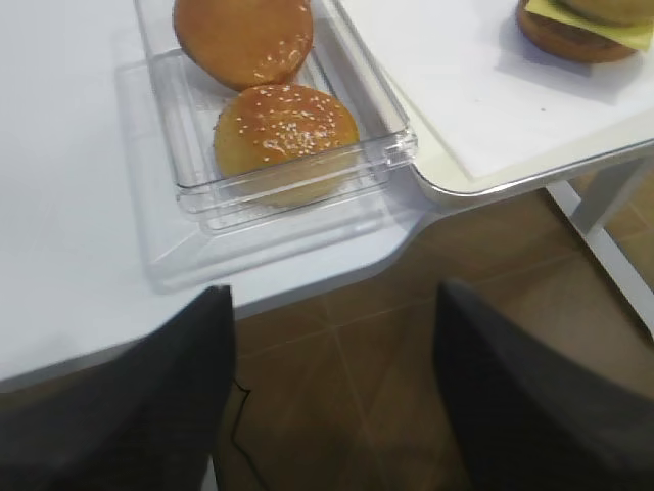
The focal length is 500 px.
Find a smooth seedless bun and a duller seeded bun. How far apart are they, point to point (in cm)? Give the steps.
Smooth seedless bun: at (562, 40), depth ≈ 36.1 cm
Duller seeded bun: at (250, 43), depth ≈ 34.8 cm
Gap across the image ≈ 22.1 cm
Depth gap = 36.1 − 34.8 = 1.3 cm
Straight-line distance = √(gap across the image² + depth gap²) = √(22.1² + 1.3²) = 22.1 cm
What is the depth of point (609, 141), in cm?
33.3
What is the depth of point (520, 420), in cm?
7.3
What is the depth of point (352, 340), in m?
1.07
